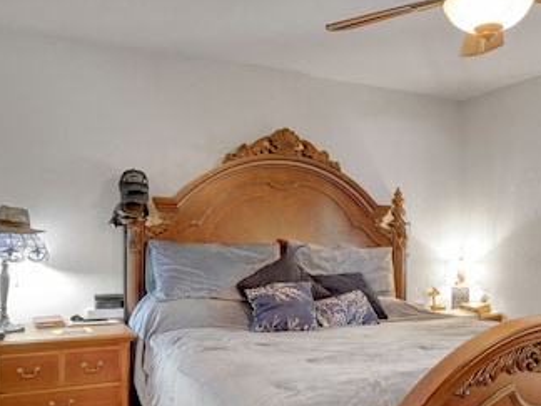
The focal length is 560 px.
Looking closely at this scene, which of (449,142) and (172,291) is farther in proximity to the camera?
(449,142)

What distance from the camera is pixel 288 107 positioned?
4.32 meters

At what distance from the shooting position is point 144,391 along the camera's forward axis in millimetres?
3065

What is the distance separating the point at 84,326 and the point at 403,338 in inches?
73.9

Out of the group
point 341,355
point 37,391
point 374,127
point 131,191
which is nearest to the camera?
point 341,355

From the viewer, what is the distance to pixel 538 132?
4.17 m

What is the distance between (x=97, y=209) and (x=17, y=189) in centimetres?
46

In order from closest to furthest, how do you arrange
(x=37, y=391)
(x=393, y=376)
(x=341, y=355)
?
(x=393, y=376), (x=341, y=355), (x=37, y=391)

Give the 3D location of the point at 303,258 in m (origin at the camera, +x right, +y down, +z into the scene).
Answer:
(0.23, 0.37, 3.71)

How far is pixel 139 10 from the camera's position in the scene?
3.31 m

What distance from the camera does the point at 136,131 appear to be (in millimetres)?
3920

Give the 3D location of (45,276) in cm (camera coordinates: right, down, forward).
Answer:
(-137, 46, 365)

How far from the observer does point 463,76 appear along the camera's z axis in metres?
4.25

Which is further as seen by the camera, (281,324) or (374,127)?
(374,127)

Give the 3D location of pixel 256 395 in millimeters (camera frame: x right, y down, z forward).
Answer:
(-42, 623, 1803)

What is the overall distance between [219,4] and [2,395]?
2321 millimetres

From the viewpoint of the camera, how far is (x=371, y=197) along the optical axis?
445 cm

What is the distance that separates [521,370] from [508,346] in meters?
0.13

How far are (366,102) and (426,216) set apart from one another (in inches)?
43.5

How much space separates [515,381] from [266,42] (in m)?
2.64

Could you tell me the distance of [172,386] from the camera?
249 centimetres

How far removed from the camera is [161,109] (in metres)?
3.99

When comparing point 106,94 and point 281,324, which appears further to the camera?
point 106,94
